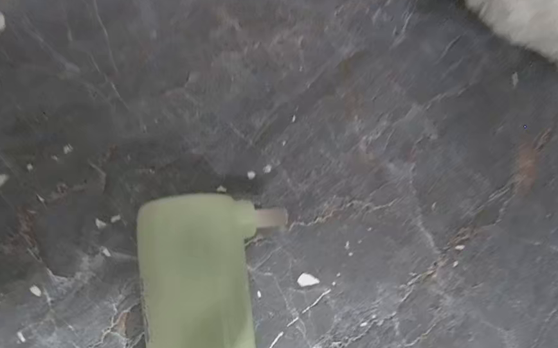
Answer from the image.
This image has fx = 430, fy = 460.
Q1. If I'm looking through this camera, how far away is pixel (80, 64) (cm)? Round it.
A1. roughly 15 centimeters

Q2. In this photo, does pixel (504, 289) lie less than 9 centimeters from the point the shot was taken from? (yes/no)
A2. no

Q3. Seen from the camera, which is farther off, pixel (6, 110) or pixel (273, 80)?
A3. pixel (273, 80)

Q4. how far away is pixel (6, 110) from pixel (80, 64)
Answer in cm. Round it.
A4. roughly 3 centimeters

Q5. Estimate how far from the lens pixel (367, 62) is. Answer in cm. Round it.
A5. roughly 20 centimeters

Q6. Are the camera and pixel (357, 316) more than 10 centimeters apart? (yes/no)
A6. yes

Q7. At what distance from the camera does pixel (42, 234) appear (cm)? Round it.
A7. roughly 14 centimeters

